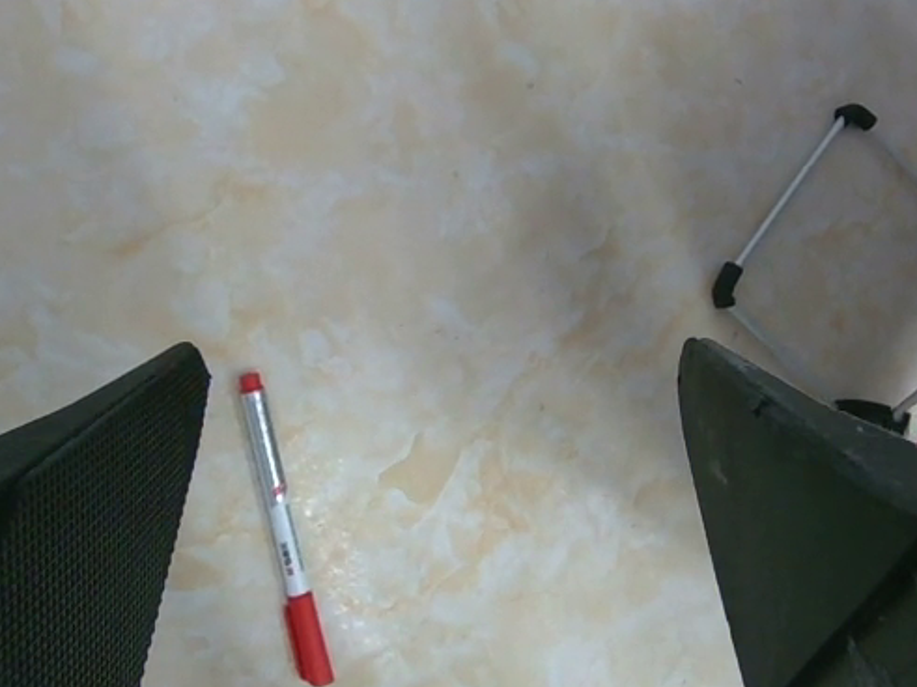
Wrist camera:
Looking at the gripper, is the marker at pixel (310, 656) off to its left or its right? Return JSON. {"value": "left"}
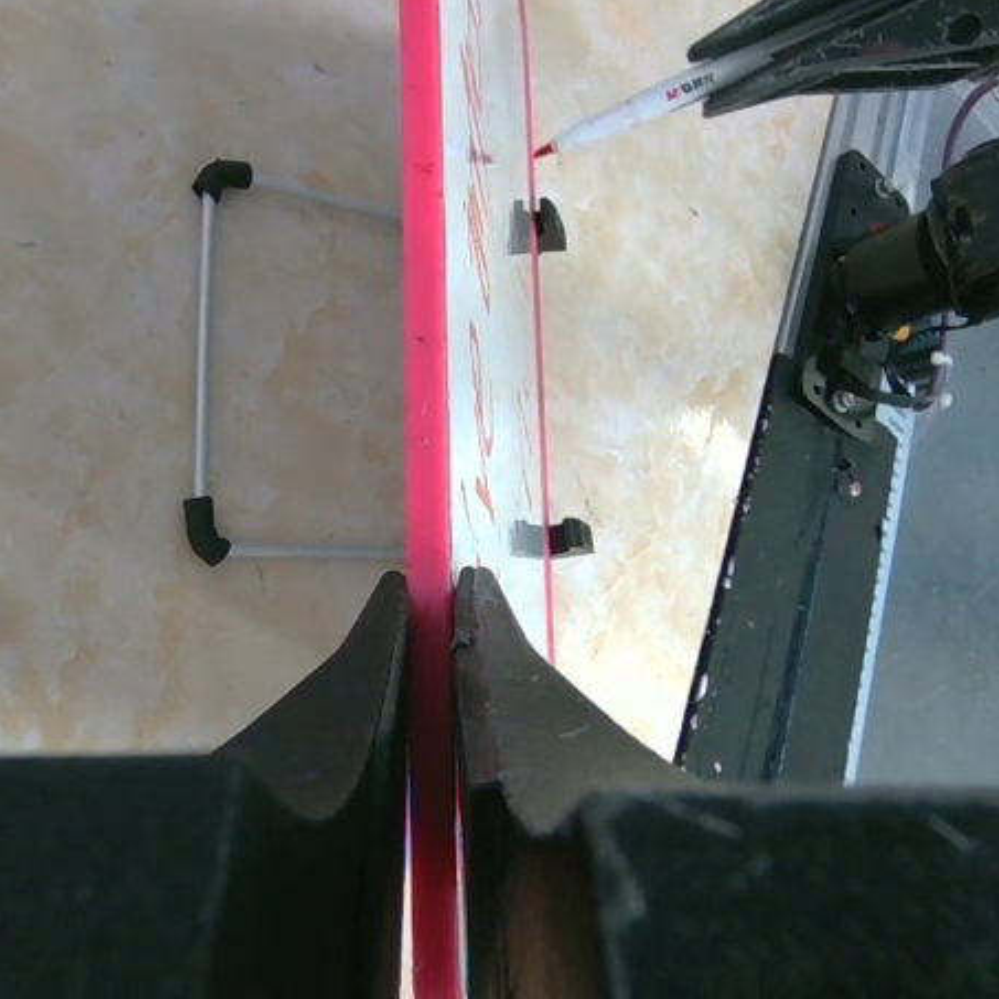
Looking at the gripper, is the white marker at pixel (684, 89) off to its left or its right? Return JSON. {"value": "right"}
